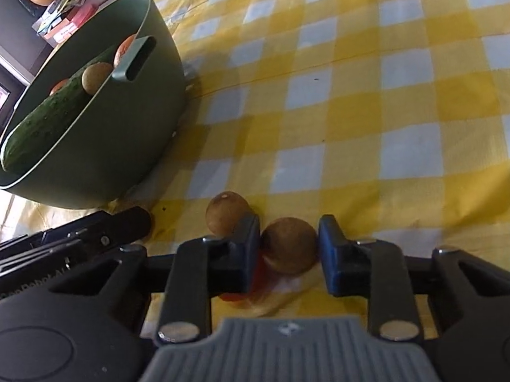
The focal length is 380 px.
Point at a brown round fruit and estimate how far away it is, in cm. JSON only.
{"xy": [289, 243], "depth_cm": 13.4}
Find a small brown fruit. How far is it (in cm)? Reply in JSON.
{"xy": [94, 76], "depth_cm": 25.0}
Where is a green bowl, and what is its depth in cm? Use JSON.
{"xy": [119, 135], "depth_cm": 21.6}
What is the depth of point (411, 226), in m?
0.15
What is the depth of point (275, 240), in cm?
13.5
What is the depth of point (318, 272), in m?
0.16
